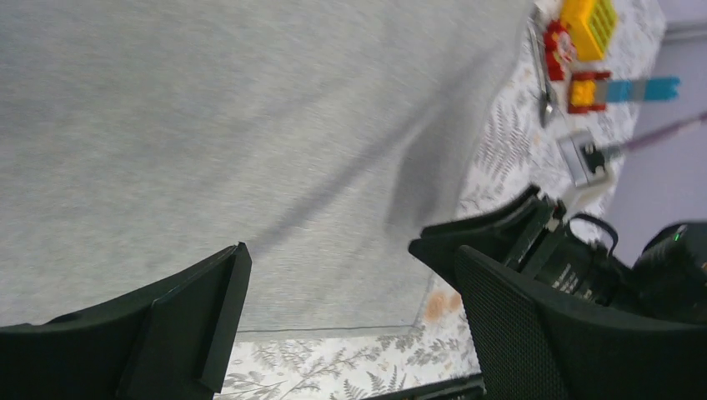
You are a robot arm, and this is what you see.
Prompt: The point at <617, 132> is how far from the camera? In centimeters, please. Reply in plain English.
Response: Depth: 67.5 cm.

Prompt: Report the depth value at the point at <350, 330>. In centimeters, please. Reply in plain English.
Response: About 36.4 cm.

Prompt: Is the point at <463, 32> less than 20 cm from the camera? Write 1 for yes and 0 for no.
Response: 0

